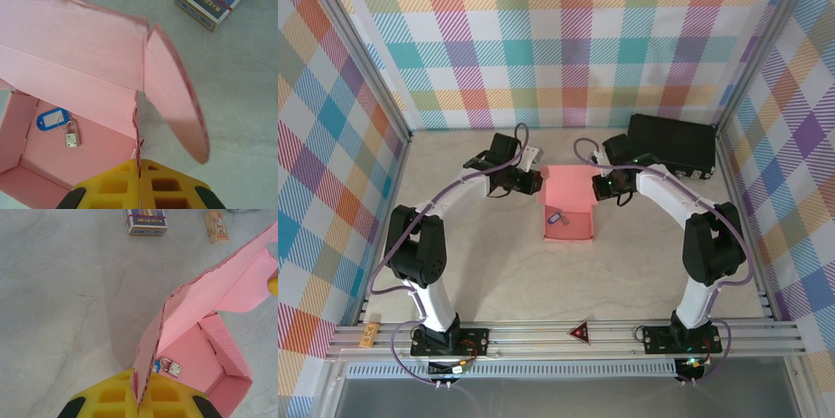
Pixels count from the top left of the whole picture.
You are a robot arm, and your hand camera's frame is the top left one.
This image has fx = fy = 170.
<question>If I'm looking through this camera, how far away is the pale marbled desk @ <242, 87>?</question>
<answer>18.3cm</answer>
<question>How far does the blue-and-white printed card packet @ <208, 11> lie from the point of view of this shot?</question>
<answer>17.4cm</answer>
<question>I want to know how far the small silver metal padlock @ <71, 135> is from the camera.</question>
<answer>21.2cm</answer>
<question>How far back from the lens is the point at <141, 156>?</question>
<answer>20.4cm</answer>
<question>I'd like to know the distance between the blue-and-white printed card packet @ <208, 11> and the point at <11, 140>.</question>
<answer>26.8cm</answer>
